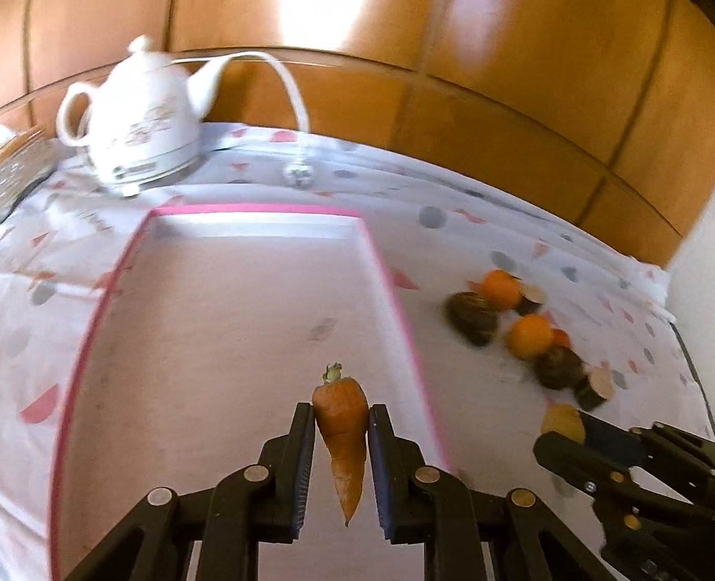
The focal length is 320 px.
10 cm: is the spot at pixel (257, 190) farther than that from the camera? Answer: yes
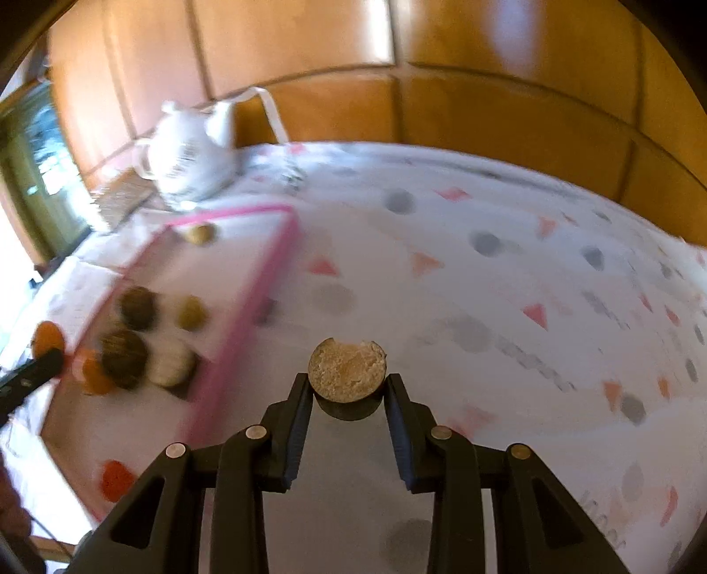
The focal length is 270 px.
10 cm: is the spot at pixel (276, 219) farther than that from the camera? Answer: yes
